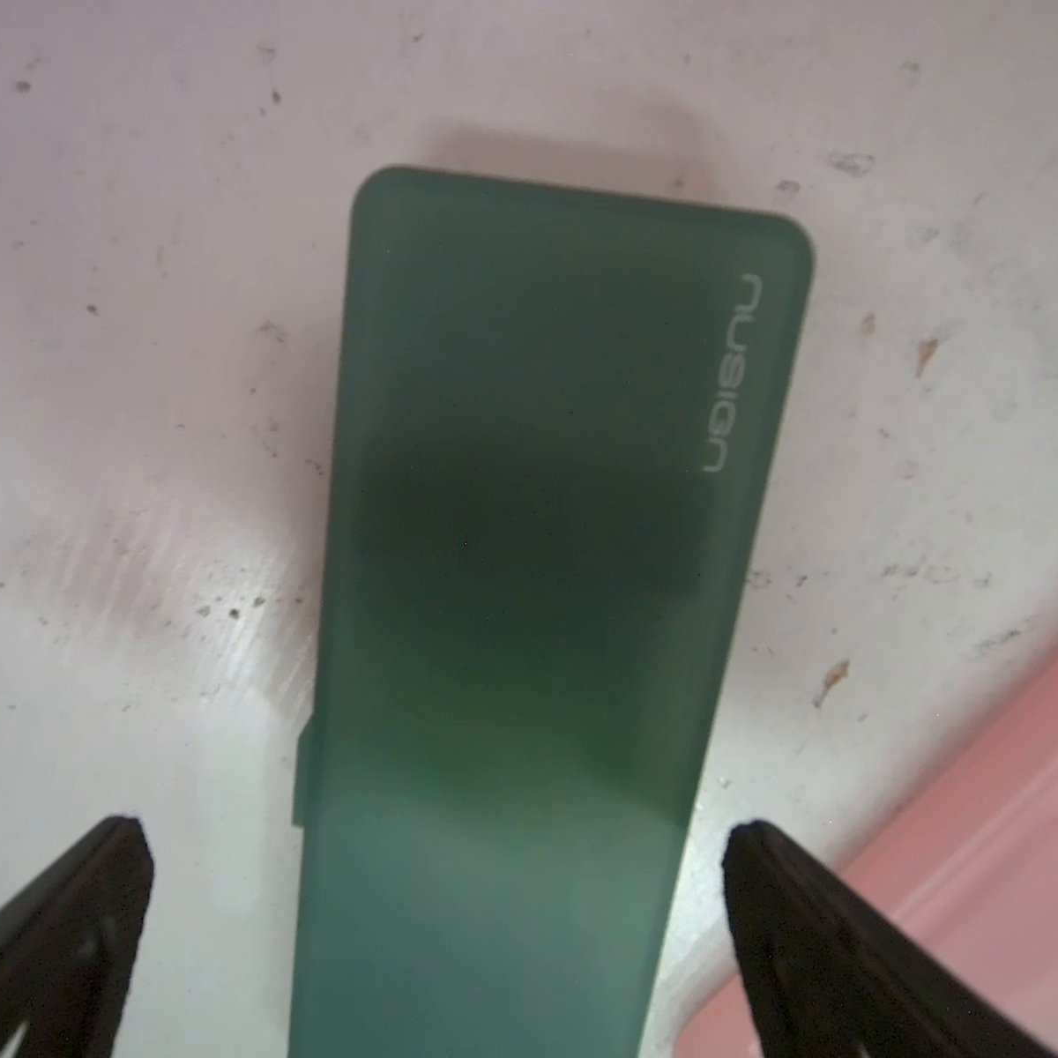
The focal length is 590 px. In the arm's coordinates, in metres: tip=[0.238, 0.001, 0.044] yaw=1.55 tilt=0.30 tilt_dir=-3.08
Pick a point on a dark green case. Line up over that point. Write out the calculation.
Dark green case: pixel (565, 361)
Going straight down, the gripper lands at: (445, 811)
Gap right in the picture ≈ 0.018 m
Gap up in the picture ≈ 0.072 m
Picture right, in the arm's axes = (cos(yaw), sin(yaw)) = (cos(1.55), sin(1.55)) = (0.021, 1.000)
Picture up, in the arm's axes = (-sin(yaw), cos(yaw)) = (-1.000, 0.021)
Move = gap right × picture right + gap up × picture up = 0.018 × (0.021, 1.000) + 0.072 × (-1.000, 0.021) = (-0.072, 0.020) m
New position = tip + move = (0.238, 0.001) + (-0.072, 0.020) = (0.166, 0.021) m
Length of the move = √((-0.072)² + 0.020²) = 0.075 m
Lined up to begin with (within 0.02 m)? 0.075 ≥ 0.02, so no
